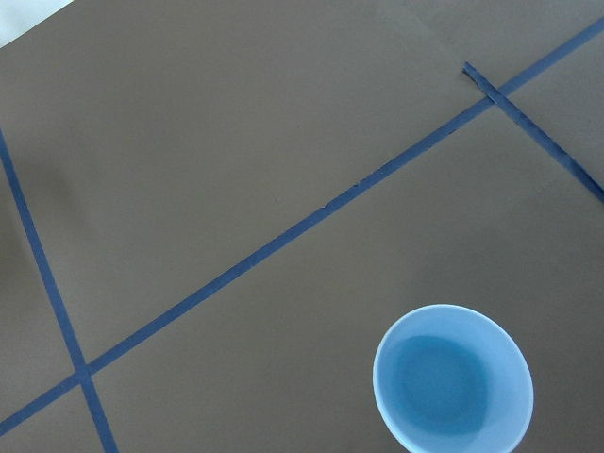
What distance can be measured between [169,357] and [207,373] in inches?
1.35

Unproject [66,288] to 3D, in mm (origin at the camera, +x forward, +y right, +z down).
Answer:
(380, -205, 51)

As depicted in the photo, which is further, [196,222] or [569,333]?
[196,222]

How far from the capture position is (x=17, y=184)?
428 mm

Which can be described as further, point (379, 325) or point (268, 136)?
point (268, 136)

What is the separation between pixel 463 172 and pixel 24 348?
39.1 cm

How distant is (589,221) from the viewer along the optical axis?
0.313m

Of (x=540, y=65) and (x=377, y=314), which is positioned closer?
(x=377, y=314)

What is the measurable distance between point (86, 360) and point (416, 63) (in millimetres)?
373

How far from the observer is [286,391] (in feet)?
1.042

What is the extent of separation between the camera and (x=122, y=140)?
1.377 feet

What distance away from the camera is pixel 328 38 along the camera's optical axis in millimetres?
410

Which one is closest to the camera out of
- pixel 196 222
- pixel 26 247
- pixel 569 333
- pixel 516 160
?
pixel 569 333

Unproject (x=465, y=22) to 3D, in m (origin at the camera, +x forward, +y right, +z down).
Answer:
(0.386, 0.144, -0.183)

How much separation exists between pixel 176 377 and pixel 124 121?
24.9cm

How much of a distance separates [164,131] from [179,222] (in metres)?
0.095

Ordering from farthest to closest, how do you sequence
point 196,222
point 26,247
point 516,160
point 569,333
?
1. point 26,247
2. point 196,222
3. point 516,160
4. point 569,333

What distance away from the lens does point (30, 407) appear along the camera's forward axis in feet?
1.154

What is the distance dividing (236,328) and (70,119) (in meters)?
0.281

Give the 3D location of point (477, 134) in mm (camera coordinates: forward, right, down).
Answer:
(351, 140, -76)

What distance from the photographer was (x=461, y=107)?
361mm

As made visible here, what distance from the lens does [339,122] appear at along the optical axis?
37.9 cm

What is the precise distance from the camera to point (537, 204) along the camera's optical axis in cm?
32.4
